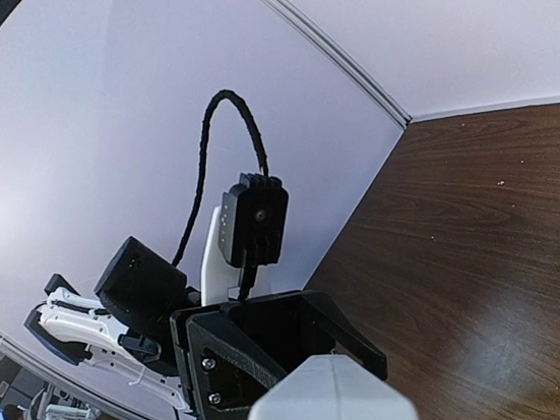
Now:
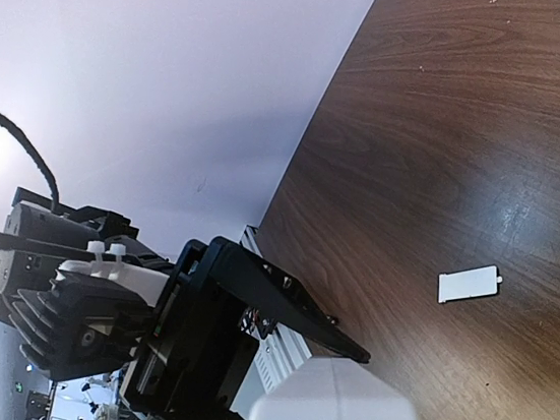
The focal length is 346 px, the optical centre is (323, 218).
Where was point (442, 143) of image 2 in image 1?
[450, 311]
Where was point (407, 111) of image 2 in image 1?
[418, 277]
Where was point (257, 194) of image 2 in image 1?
hidden
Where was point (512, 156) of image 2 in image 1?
[511, 327]
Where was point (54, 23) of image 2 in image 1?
[93, 117]
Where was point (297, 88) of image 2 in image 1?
[308, 233]
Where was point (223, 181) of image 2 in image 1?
hidden
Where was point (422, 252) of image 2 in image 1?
[430, 402]
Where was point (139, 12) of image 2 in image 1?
[176, 131]
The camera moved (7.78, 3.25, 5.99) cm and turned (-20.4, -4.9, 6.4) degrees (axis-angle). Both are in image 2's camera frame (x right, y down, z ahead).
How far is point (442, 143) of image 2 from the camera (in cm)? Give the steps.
Match in image 1: (450, 311)
Lens distortion: too large to triangulate
Depth by eye ≈ 36.3 cm
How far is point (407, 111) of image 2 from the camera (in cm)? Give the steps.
Match in image 1: (418, 277)
Lens distortion: too large to triangulate
Depth by eye ≈ 43.5 cm
